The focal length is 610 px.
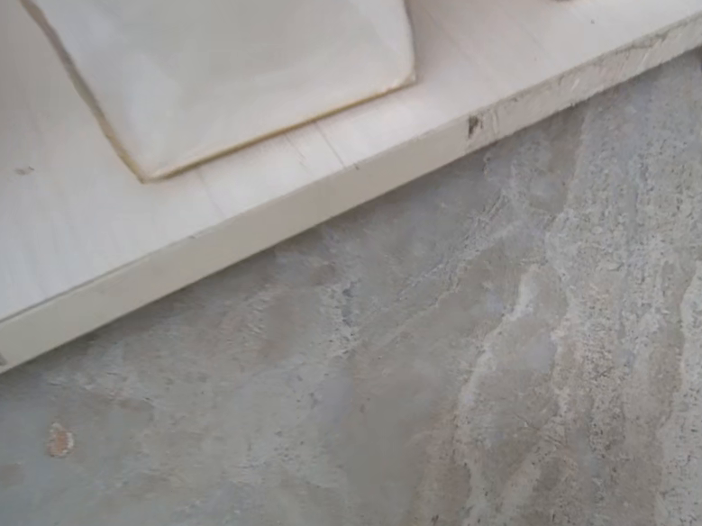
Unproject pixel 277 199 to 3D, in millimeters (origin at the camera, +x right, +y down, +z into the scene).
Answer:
(-18, -16, 181)

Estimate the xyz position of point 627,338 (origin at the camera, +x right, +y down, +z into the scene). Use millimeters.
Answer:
(104, 27, 211)

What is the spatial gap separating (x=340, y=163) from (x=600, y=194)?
0.422 ft

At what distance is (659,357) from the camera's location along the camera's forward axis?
0.671ft

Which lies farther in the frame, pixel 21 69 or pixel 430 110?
pixel 21 69

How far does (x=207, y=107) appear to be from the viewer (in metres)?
0.172

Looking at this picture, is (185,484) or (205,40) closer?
(205,40)

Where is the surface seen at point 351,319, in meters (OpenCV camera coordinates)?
(0.002, 0.020, 0.234)

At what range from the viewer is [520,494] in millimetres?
187

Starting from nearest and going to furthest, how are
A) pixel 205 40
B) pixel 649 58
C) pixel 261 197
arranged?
pixel 205 40 < pixel 261 197 < pixel 649 58

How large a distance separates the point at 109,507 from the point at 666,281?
208 mm

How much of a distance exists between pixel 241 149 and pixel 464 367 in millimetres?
99

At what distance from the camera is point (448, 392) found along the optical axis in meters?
0.211

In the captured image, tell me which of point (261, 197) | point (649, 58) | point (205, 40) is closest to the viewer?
point (205, 40)

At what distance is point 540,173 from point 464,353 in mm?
91

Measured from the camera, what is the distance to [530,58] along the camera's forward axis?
199mm

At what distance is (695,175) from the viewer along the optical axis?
24.9 centimetres

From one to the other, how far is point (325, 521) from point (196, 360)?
2.90 inches

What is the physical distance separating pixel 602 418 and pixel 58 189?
0.581 feet

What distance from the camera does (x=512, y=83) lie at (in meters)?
0.193

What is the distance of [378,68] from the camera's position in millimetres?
183

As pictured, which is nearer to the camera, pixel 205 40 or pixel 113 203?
pixel 205 40

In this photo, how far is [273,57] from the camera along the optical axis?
169 mm
